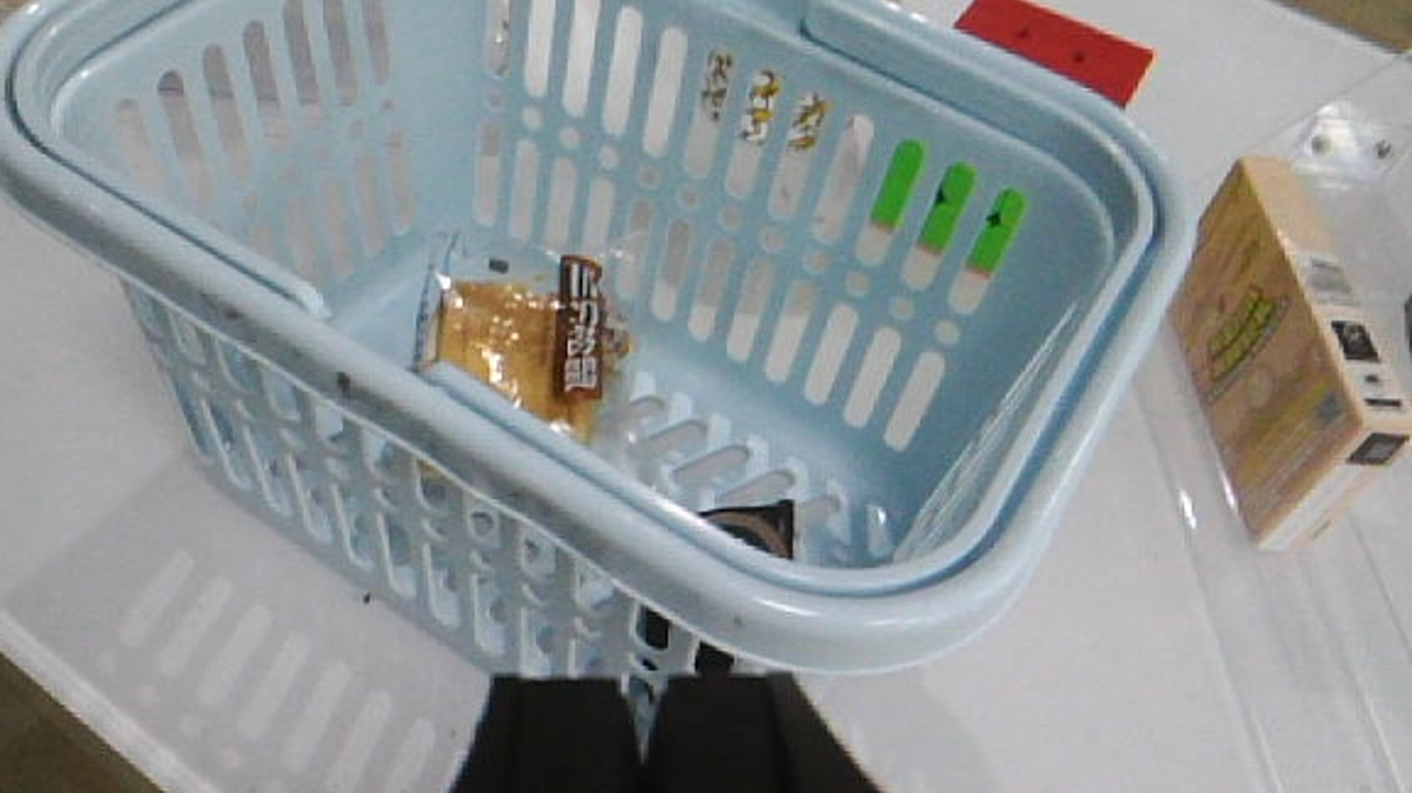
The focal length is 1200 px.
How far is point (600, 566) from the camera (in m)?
0.274
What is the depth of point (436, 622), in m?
0.426
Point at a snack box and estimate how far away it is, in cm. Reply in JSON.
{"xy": [1300, 390], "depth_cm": 48.4}
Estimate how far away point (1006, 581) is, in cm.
26.7
